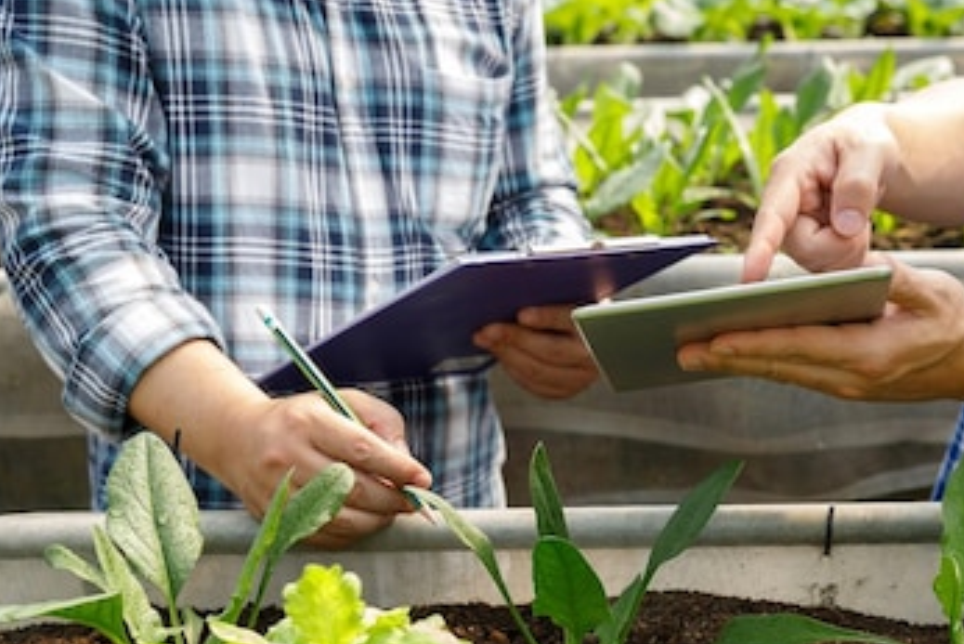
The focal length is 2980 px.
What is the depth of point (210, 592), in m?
1.563
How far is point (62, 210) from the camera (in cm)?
176.7
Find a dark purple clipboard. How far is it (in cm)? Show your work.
Position in the image: (469, 308)
Edges: (263, 386), (703, 235)
Apparent size = sqrt((703 - 263)^2 + (386 - 235)^2) = 465 px
True size ≈ 26.7 cm
Depth = focal length * true size / apparent size = 2980 * 26.7 / 465 = 171.1 cm
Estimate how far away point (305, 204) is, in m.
1.874
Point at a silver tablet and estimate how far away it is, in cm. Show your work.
Position in the image: (711, 313)
Edges: (592, 347), (887, 282)
Apparent size = sqrt((887 - 592)^2 + (347 - 282)^2) = 302 px
True size ≈ 15.6 cm
Depth = focal length * true size / apparent size = 2980 * 15.6 / 302 = 153.9 cm
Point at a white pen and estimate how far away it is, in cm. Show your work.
Position in the image: (316, 377)
Edges: (257, 308), (422, 506)
Apparent size = sqrt((422 - 257)^2 + (506 - 308)^2) = 258 px
True size ≈ 13.2 cm
Depth = focal length * true size / apparent size = 2980 * 13.2 / 258 = 152.5 cm
